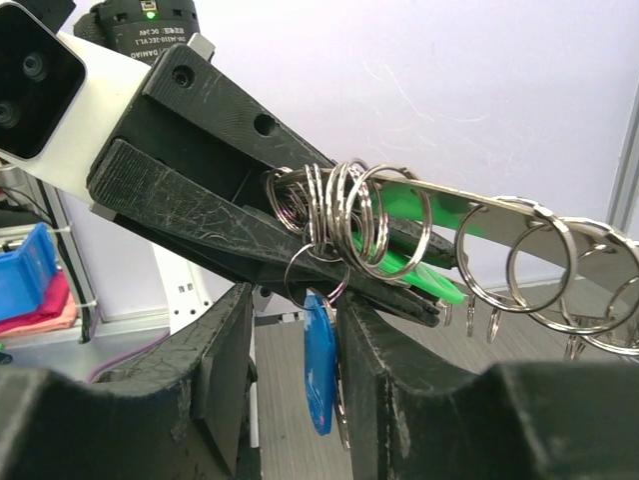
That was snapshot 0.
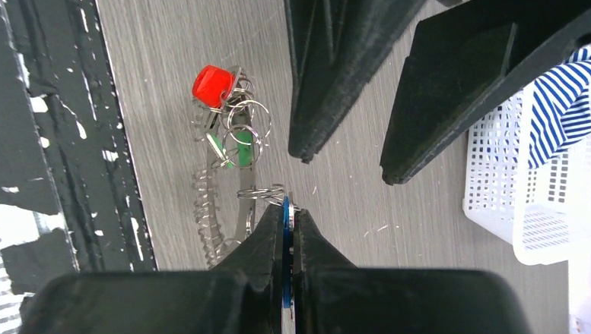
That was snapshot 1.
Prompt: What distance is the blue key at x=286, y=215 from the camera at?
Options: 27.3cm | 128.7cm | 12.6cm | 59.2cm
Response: 12.6cm

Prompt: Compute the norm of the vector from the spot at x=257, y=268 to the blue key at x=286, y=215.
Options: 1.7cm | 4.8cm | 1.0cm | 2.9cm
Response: 4.8cm

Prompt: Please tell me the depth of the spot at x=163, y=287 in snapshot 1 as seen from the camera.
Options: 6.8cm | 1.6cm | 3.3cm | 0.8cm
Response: 3.3cm

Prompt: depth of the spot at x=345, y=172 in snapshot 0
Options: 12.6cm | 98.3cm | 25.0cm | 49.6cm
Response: 12.6cm

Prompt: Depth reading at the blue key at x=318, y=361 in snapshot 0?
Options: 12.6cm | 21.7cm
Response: 12.6cm

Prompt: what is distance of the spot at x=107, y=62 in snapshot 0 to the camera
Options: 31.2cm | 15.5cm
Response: 15.5cm

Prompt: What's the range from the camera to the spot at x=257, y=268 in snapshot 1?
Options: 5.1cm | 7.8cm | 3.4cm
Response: 7.8cm

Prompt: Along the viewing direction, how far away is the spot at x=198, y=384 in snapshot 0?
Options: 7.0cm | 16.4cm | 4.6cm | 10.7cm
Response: 7.0cm

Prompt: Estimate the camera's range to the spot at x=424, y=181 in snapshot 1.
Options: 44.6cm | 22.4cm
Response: 44.6cm

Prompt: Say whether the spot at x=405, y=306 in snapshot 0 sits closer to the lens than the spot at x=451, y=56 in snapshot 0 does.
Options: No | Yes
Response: Yes

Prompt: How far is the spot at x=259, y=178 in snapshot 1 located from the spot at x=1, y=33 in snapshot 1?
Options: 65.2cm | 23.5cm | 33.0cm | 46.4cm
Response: 23.5cm

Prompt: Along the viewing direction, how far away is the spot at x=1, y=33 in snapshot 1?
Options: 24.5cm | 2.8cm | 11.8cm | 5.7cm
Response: 24.5cm

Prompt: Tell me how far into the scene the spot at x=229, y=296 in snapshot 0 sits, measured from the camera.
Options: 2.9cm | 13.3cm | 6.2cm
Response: 13.3cm

